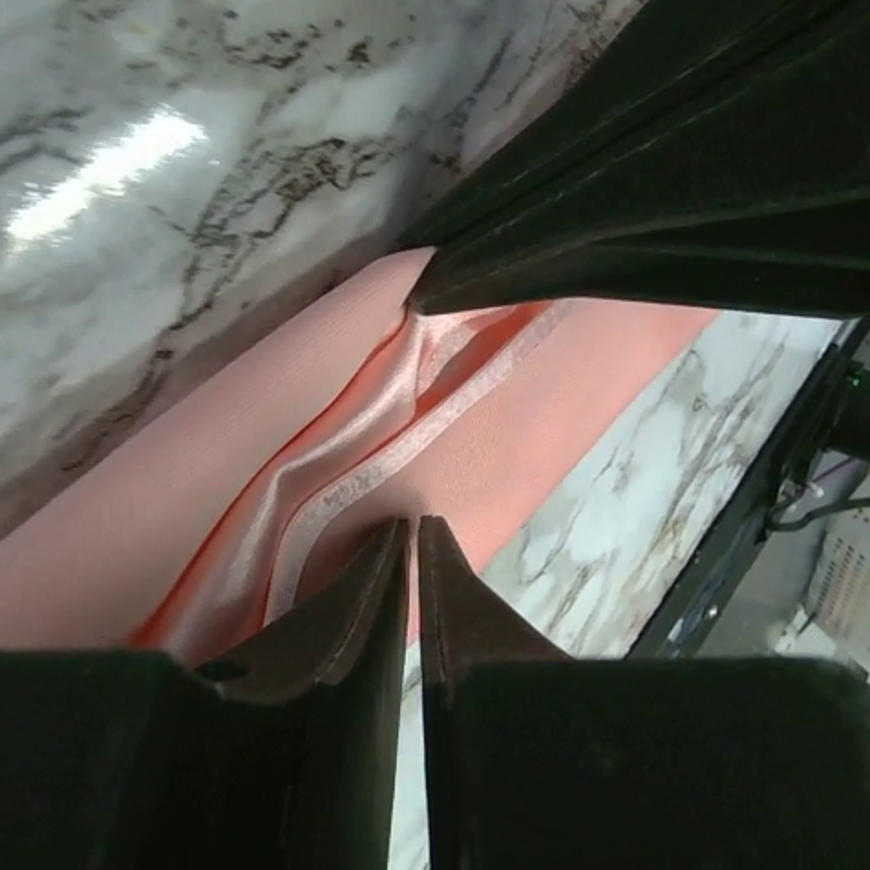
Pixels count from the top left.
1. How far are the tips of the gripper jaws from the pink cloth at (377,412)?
1.3 inches
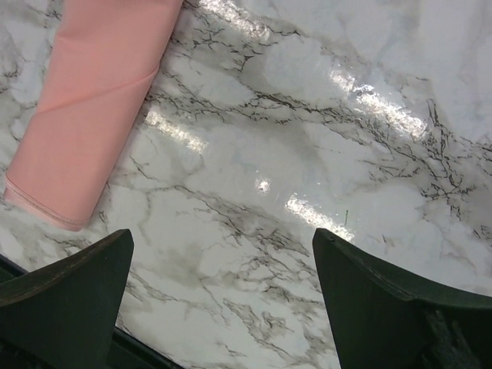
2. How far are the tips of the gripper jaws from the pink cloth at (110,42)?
7.3 inches
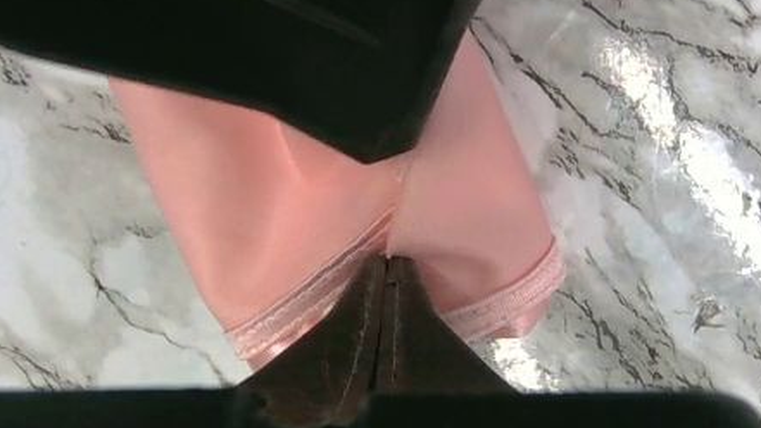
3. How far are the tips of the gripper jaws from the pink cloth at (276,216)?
1.2 inches
